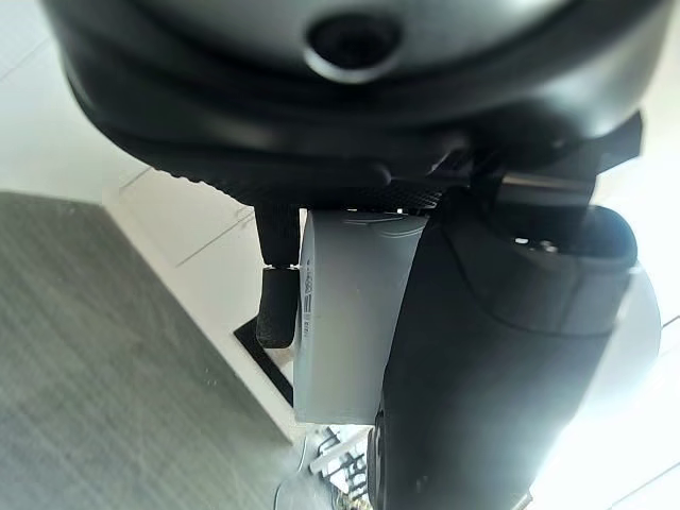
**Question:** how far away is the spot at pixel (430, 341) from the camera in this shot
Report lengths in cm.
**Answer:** 6.3cm.

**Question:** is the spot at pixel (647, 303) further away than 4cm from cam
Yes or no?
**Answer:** Yes.

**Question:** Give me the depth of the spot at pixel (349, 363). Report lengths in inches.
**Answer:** 3.3in.

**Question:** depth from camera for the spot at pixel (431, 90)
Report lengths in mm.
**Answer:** 46mm.

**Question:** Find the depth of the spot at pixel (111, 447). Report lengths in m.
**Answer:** 0.860m.

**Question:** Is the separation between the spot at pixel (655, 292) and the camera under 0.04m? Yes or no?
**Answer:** No.

